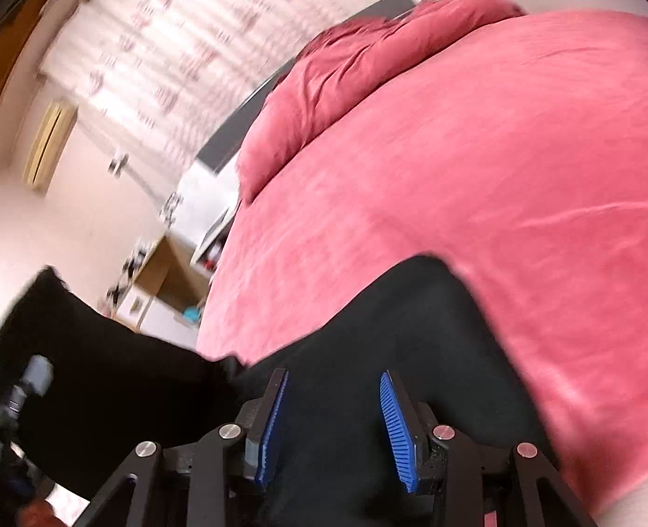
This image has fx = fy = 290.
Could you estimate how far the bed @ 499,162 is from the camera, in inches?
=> about 11 inches
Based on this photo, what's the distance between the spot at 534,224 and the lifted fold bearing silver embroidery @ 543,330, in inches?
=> not in this picture
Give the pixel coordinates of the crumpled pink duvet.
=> 359,68
